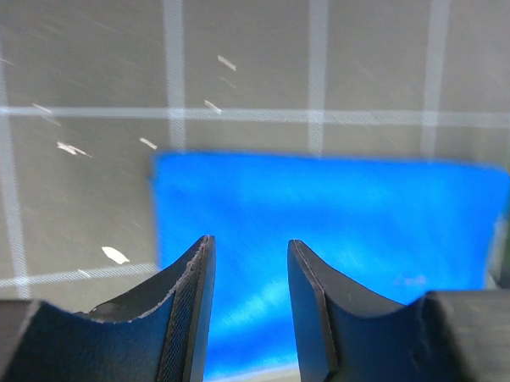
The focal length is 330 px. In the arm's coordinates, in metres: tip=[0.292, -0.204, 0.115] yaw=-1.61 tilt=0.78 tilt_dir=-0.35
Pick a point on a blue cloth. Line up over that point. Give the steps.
Blue cloth: at (405, 228)
Going straight down, the gripper lands at: (212, 211)
Offset right in the picture ≈ 0.166 m
Offset up in the picture ≈ -0.022 m
Picture right, in the arm's axes = (cos(yaw), sin(yaw)) = (cos(-1.61), sin(-1.61)) = (-0.039, -0.999)
Picture up, in the arm's axes = (-sin(yaw), cos(yaw)) = (0.999, -0.039)
Move = offset right × picture right + offset up × picture up = 0.166 × (-0.039, -0.999) + (-0.022) × (0.999, -0.039) = (-0.028, -0.165) m
Target = tip + move = (0.292, -0.204) + (-0.028, -0.165) = (0.264, -0.369) m
Length of the move = √((-0.028)² + (-0.165)²) = 0.167 m
Lined up to begin with (within 0.02 m)? 0.167 ≥ 0.02, so no
